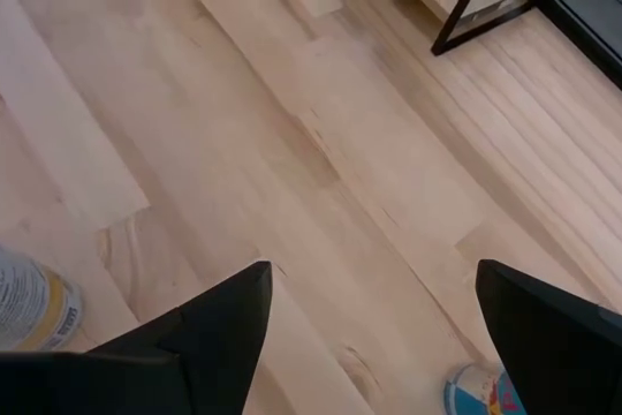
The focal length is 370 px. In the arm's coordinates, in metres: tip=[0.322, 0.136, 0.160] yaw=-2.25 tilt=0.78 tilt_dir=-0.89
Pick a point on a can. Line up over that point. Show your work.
Can: at (30, 303)
Going straight down, the gripper lands at: (308, 329)
Gap right in the picture ≈ -0.148 m
Gap up in the picture ≈ 0.003 m
Picture right, in the arm's axes = (cos(yaw), sin(yaw)) = (cos(-2.25), sin(-2.25)) = (-0.628, -0.778)
Picture up, in the arm's axes = (-sin(yaw), cos(yaw)) = (0.778, -0.628)
Move = gap right · picture right + gap up · picture up = -0.148 · (-0.628, -0.778) + 0.003 · (0.778, -0.628) = (0.095, 0.113) m
Goal = tip + move = (0.322, 0.136) + (0.095, 0.113) = (0.417, 0.249) m
Distance to move = √(0.095² + 0.113²) = 0.148 m
Already lined up (within 0.02 m)? 0.148 ≥ 0.02, so no
